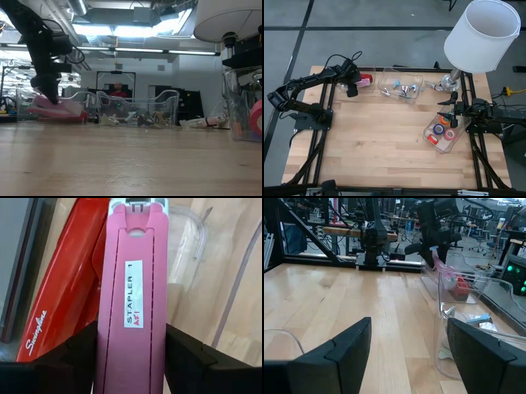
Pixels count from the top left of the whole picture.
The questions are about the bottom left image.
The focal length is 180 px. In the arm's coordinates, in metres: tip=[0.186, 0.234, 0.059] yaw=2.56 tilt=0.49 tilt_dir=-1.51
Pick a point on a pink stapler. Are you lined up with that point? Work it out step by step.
Pink stapler: pixel (131, 296)
Going straight down, the gripper lands at: (127, 328)
Offset right in the picture ≈ 0.008 m
Offset up in the picture ≈ 0.019 m
Picture right, in the arm's axes = (cos(yaw), sin(yaw)) = (cos(2.56), sin(2.56)) = (-0.836, 0.549)
Picture up, in the arm's axes = (-sin(yaw), cos(yaw)) = (-0.549, -0.836)
Move = offset right * picture right + offset up * picture up = 0.008 * (-0.836, 0.549) + 0.019 * (-0.549, -0.836) = (-0.017, -0.011) m
Target = tip + move = (0.186, 0.234) + (-0.017, -0.011) = (0.169, 0.223) m
Length of the move = sqrt((-0.017)^2 + (-0.011)^2) = 0.02025 m
Lined up (within 0.02 m)? 0.02025 >= 0.02, so no
